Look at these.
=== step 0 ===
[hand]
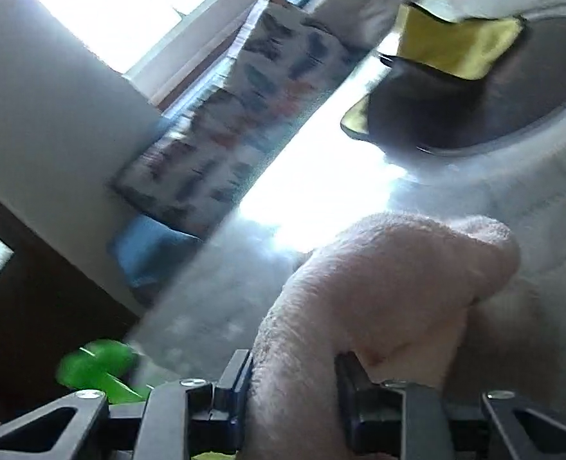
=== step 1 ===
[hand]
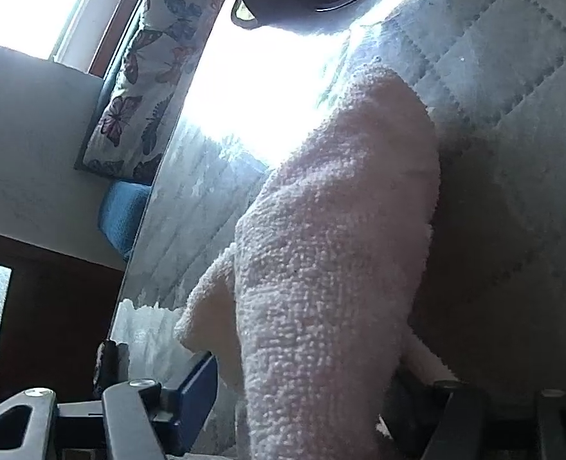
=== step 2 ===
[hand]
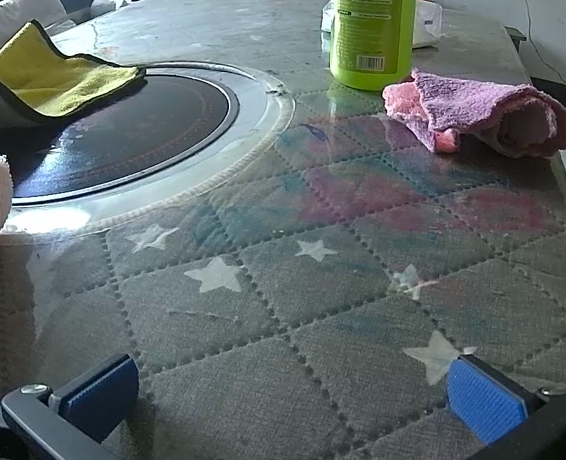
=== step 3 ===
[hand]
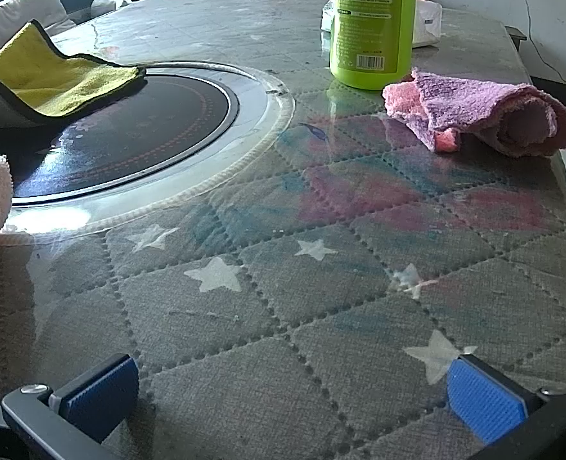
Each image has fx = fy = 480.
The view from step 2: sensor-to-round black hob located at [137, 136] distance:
33.6 cm
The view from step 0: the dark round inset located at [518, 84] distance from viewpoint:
38.9 cm
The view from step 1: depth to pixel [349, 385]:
9.2 cm
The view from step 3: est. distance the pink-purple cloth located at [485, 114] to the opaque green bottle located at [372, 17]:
13.5 cm
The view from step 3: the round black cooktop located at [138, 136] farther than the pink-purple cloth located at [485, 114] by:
7.3 cm
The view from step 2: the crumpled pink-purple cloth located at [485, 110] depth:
26.1 cm
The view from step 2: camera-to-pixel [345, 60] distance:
37.3 cm
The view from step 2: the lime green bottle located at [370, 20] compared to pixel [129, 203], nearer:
pixel [129, 203]
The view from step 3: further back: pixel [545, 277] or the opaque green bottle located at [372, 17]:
the opaque green bottle located at [372, 17]
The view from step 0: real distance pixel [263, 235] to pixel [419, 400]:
45.5 cm
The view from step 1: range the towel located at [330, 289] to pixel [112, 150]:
172.8 cm
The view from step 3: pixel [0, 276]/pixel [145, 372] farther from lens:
pixel [0, 276]
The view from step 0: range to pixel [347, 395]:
9.9 cm
